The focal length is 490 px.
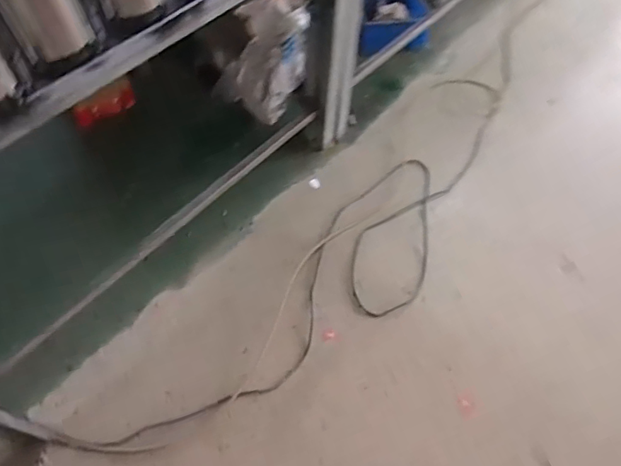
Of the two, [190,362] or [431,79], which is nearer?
[190,362]

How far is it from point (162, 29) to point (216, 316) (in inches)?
31.80

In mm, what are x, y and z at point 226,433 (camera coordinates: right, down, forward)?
(-214, 511, 1246)

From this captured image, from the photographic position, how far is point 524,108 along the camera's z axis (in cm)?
187.4

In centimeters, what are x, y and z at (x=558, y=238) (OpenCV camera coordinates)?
(76.3, 1.5, 149.8)

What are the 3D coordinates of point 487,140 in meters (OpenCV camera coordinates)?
(0.637, -0.334, 1.751)

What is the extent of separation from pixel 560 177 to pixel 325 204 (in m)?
0.941

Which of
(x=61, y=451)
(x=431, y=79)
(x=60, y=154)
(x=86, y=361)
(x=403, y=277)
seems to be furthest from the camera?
(x=431, y=79)

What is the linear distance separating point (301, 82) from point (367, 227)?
501 mm

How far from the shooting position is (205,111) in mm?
1943

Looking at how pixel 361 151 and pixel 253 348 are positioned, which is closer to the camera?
pixel 253 348

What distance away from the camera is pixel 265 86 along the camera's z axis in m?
1.607

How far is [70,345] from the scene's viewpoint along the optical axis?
1288 mm

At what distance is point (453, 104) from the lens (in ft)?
6.066

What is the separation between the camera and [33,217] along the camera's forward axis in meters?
1.555

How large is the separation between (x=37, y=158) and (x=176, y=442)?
994mm

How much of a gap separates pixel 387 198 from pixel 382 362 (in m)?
0.540

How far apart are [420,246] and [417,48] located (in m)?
0.916

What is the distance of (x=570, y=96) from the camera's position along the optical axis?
2.042 meters

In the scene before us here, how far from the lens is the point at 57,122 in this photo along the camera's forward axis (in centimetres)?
158.4

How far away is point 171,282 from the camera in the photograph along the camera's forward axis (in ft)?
4.699

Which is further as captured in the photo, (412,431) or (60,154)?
(60,154)

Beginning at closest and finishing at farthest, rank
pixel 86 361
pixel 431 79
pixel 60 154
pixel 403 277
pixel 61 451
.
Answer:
pixel 61 451 < pixel 86 361 < pixel 403 277 < pixel 60 154 < pixel 431 79
